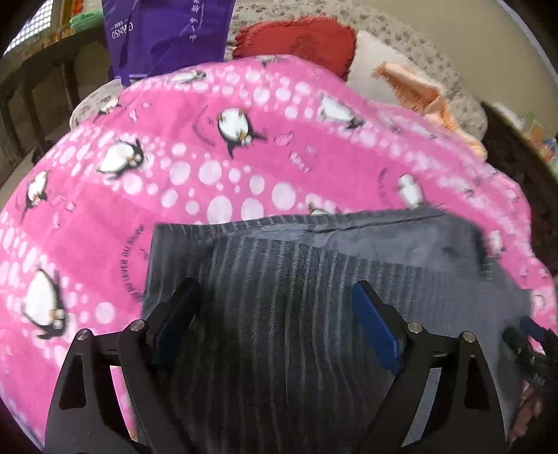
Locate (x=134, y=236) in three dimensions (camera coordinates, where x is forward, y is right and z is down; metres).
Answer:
(0.118, -0.093, 0.006)

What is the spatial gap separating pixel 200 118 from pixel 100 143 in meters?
0.108

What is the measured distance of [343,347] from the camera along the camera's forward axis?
0.339 feet

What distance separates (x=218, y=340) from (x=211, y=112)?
195mm

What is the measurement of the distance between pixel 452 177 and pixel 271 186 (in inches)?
9.19

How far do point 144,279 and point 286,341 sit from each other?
0.089 meters

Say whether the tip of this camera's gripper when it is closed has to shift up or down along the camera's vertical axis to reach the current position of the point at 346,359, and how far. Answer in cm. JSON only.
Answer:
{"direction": "down", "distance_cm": 3.9}

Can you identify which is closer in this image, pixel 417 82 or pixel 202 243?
pixel 202 243

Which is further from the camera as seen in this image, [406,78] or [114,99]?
[406,78]

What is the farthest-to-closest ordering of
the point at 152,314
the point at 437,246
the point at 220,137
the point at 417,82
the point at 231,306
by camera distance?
1. the point at 417,82
2. the point at 220,137
3. the point at 437,246
4. the point at 231,306
5. the point at 152,314

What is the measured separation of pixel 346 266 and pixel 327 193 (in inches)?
2.87

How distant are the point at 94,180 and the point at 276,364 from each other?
18.9cm

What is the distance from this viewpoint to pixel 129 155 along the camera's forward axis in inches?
5.69

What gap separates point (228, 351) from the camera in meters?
0.096

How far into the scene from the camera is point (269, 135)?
0.187 metres

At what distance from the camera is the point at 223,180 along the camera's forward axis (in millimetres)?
157

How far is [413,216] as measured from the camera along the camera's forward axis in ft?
0.461

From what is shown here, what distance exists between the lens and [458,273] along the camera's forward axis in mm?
120

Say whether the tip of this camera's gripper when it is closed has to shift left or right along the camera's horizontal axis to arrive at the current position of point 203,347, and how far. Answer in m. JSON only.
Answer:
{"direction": "left", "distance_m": 0.038}

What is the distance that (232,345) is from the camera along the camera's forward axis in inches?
3.86

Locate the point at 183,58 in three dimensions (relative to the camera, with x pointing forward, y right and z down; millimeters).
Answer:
(327, -203, -370)

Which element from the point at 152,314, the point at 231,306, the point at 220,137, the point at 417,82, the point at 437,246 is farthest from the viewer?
the point at 417,82

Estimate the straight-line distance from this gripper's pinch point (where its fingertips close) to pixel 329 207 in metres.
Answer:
0.077

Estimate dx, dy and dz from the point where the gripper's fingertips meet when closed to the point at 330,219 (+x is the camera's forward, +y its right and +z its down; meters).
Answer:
(0.008, 0.036, -0.040)

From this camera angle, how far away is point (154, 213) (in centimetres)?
13.0

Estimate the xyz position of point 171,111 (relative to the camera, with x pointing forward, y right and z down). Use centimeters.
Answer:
(17.5, -10.7, -11.7)

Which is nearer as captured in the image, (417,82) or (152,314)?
(152,314)
